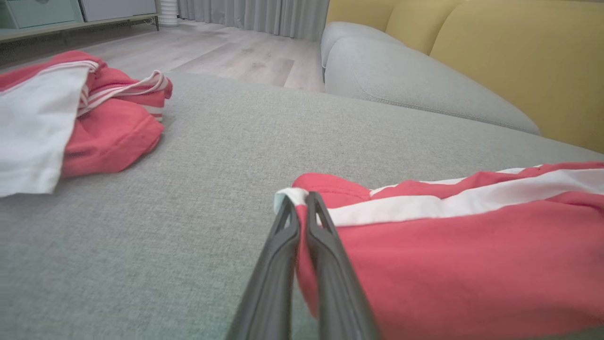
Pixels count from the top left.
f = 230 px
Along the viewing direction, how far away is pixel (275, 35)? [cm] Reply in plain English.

In this image, the depth of pixel (275, 35) is roughly 317.6cm.

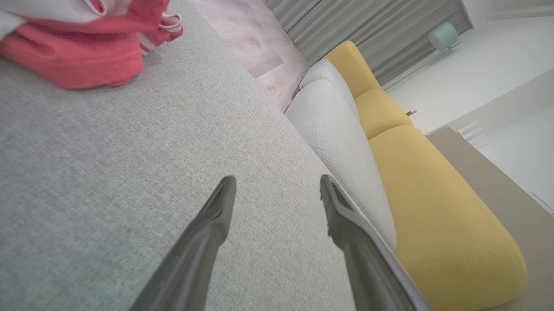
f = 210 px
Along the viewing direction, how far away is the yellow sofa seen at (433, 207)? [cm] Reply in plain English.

In this image, the depth of the yellow sofa seen at (433, 207) is roughly 85.7cm.

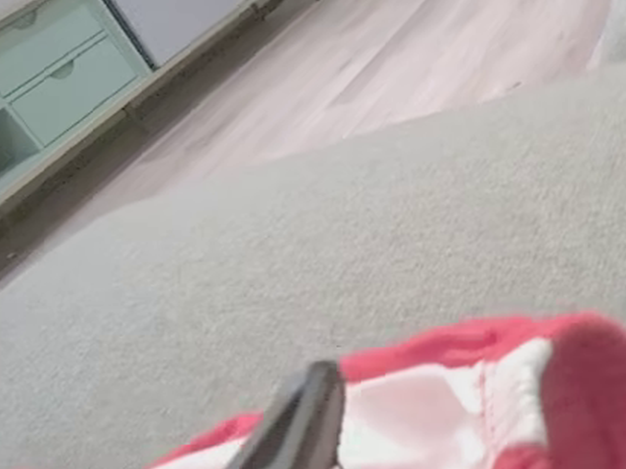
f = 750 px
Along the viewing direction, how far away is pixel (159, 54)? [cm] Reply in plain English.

In this image, the depth of pixel (159, 54) is roughly 253.9cm.

